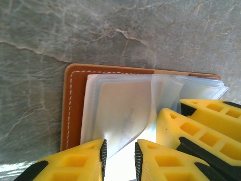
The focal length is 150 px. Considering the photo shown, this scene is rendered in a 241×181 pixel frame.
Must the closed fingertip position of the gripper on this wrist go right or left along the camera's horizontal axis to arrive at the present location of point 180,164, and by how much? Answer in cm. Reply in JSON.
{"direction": "right", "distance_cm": 2.6}

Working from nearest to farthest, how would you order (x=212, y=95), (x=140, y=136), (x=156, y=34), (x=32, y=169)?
(x=32, y=169), (x=156, y=34), (x=140, y=136), (x=212, y=95)

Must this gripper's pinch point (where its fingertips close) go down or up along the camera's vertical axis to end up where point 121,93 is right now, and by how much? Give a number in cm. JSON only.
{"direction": "up", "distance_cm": 3.3}

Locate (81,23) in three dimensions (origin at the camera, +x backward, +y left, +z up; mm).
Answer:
(-68, 17, 31)

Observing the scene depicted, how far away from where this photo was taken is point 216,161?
0.227 ft

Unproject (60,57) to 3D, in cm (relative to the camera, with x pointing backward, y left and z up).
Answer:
(-7.0, 2.7, 1.6)

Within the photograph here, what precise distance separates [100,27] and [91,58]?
16mm

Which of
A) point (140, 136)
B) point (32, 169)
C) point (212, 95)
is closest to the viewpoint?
point (32, 169)

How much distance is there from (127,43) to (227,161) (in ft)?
0.255

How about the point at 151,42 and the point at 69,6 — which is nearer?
the point at 69,6

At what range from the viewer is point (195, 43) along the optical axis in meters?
0.117

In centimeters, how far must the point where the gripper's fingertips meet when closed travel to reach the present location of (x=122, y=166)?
3.6

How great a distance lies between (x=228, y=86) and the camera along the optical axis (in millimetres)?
186

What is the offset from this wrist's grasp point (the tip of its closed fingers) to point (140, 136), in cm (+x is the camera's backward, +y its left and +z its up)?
(-2.3, -1.6, -0.2)

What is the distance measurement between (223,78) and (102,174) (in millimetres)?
168

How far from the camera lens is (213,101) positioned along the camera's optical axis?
119mm

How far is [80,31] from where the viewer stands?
0.070m

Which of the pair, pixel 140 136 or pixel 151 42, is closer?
pixel 151 42

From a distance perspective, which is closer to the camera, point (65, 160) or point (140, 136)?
point (65, 160)

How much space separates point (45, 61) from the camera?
0.219 ft

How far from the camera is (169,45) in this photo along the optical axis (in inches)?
4.05

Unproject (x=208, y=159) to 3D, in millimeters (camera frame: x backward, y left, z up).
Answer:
(-71, -43, -33)

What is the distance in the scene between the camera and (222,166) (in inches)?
2.63

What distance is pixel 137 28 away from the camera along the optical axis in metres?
0.084

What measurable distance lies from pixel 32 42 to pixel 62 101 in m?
0.032

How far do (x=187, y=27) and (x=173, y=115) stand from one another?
0.064m

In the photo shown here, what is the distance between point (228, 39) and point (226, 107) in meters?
0.073
